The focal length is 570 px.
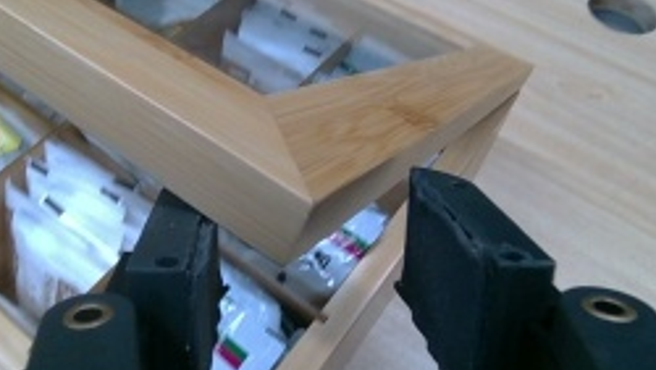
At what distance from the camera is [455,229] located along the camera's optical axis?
82 mm

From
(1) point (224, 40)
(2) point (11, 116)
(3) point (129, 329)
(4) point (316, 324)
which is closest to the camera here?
(3) point (129, 329)

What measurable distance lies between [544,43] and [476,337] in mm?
375

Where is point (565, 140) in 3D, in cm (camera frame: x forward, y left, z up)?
(35.9, -14.2, 2.7)

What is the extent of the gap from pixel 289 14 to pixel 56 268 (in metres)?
0.174

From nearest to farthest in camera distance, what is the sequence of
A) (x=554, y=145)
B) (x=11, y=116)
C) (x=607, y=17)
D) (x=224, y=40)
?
(x=11, y=116)
(x=224, y=40)
(x=554, y=145)
(x=607, y=17)

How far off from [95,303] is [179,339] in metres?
0.012

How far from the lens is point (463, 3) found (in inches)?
16.72

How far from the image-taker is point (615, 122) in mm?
371

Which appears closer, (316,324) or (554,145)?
(316,324)

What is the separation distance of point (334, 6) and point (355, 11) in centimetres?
1.2

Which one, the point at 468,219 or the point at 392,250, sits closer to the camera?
the point at 468,219

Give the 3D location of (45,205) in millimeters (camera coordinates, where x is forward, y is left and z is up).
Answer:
(219, 114, -9)

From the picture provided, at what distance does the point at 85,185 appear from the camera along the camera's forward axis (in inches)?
8.73

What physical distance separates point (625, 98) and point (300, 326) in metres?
0.289

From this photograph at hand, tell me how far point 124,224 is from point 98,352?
0.545ft

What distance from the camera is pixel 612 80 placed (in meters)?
0.393

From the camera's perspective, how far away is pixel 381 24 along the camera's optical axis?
29.2 centimetres

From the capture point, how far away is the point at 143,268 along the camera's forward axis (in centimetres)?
7.1

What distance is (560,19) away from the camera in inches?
16.74

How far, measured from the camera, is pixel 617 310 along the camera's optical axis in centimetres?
7.3

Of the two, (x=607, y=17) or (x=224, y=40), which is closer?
(x=224, y=40)

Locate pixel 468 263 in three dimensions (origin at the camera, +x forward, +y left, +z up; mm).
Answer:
(77, -18, -10)
